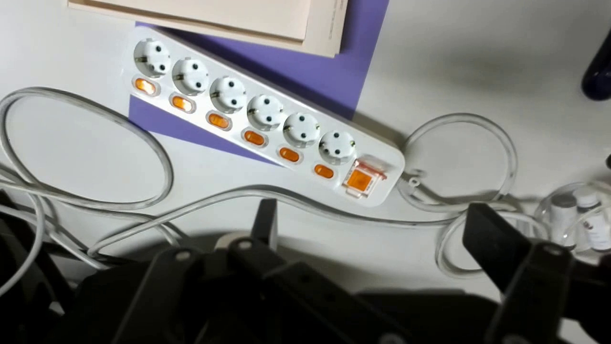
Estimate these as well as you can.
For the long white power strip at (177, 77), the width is 7.5cm.
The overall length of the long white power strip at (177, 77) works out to 31.2cm.
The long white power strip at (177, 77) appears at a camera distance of 37.6cm.
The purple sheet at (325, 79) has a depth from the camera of 38.8cm.
